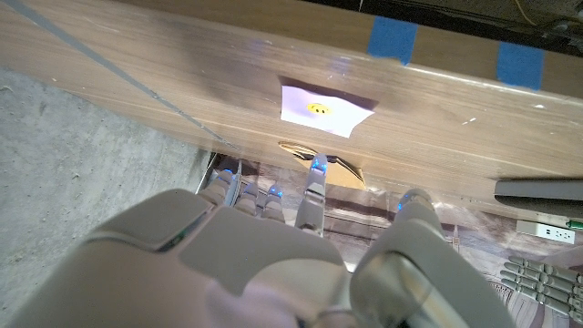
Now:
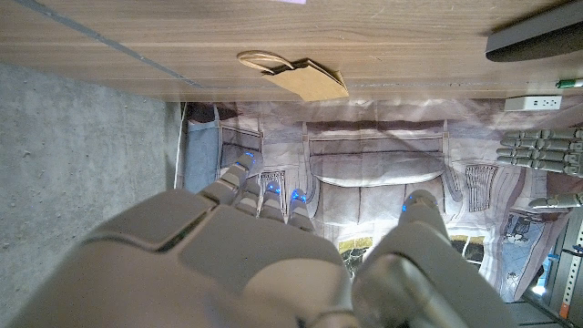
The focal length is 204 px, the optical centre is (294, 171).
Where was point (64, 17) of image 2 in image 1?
[163, 99]
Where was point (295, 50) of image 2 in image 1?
[328, 150]
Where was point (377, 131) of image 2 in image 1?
[387, 221]
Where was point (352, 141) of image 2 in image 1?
[362, 225]
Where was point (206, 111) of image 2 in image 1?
[231, 164]
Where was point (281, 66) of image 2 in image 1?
[311, 154]
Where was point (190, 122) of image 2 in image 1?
[215, 171]
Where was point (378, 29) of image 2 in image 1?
[401, 156]
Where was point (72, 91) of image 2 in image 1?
[131, 131]
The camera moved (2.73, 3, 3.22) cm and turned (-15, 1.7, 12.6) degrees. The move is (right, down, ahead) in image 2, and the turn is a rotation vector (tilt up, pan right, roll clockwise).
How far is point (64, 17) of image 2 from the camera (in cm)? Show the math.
In image 1: (163, 99)
Lens distortion: small, but non-square pixels can throw off triangulation
Estimated depth ≈ 20.3 cm
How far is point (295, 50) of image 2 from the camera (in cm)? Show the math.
In image 1: (328, 150)
Lens distortion: small, but non-square pixels can throw off triangulation
Estimated depth ≈ 29.1 cm
